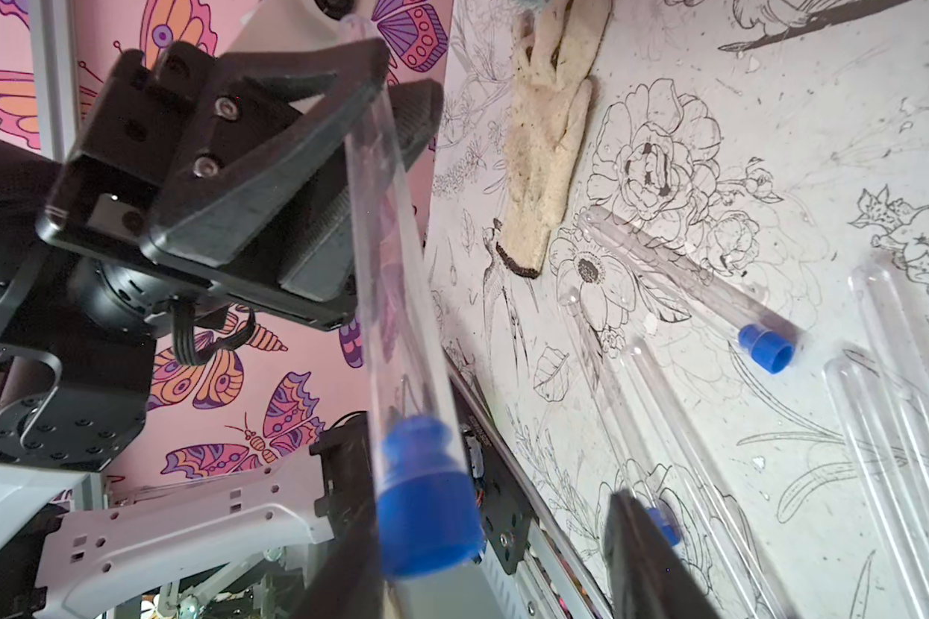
What does the stubby blue stopper located at (428, 517) measure across? [centimetres] Use a full sentence.
Answer:
The real width of the stubby blue stopper located at (428, 517) is roughly 1.5 centimeters.
Report the depth value at the stubby blue stopper located at (428, 517). [centimetres] Use a full sentence.
Answer:
Along the camera's viewing axis, the stubby blue stopper located at (428, 517) is 7.5 centimeters out.
